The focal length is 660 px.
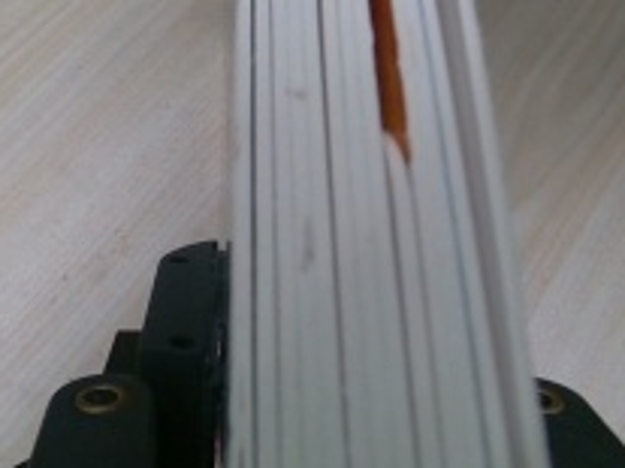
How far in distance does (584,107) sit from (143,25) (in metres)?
0.149

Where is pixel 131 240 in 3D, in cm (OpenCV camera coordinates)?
(-5.2, 0.2, 18.3)

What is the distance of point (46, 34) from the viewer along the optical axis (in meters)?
0.216

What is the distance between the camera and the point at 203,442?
79 millimetres

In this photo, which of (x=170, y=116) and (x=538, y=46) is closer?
(x=170, y=116)

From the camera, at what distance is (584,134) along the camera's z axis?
22.3 cm

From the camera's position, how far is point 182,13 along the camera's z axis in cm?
22.8

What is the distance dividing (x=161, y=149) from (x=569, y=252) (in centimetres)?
12.4

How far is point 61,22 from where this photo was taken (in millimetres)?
219

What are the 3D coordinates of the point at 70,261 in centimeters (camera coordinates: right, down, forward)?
(-6.8, 0.8, 17.8)

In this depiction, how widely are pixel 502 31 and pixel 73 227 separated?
16.1cm

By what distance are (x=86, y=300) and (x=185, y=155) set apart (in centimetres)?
5.5

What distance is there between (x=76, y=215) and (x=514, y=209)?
0.130m

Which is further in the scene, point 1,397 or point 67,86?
point 67,86

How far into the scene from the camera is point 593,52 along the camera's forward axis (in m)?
0.241

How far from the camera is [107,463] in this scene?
0.209 ft

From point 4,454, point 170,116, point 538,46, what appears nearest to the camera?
point 4,454

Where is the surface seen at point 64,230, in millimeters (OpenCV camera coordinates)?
(-71, -1, 182)

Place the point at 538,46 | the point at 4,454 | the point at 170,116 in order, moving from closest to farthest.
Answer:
the point at 4,454 < the point at 170,116 < the point at 538,46

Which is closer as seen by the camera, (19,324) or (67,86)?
(19,324)

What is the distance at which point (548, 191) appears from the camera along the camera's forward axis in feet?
0.689

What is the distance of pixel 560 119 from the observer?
225mm

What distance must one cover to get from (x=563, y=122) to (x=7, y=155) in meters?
0.176
